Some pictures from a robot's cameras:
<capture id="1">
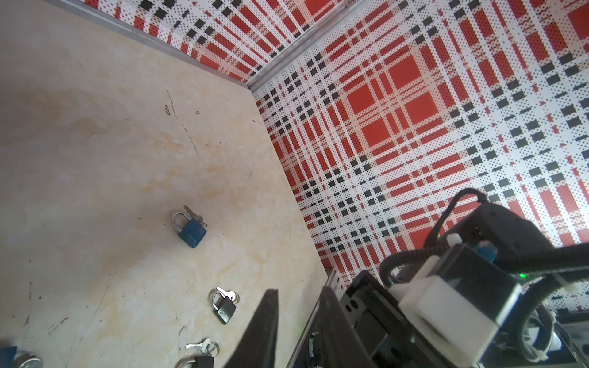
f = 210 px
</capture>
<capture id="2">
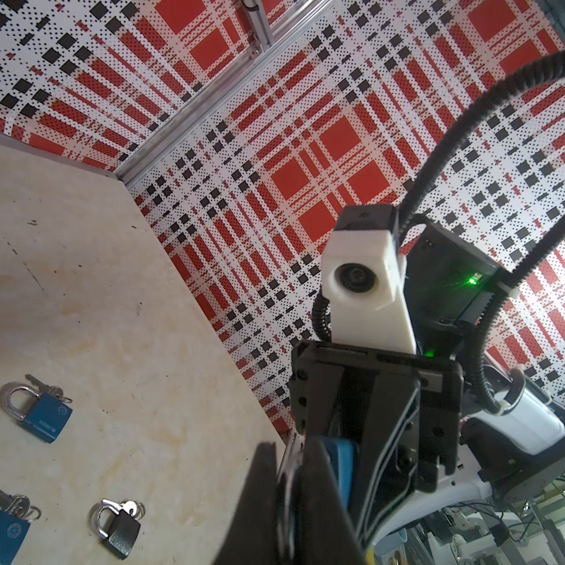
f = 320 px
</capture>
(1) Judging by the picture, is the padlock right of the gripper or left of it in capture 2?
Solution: Left.
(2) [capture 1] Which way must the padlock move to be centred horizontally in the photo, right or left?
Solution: Right.
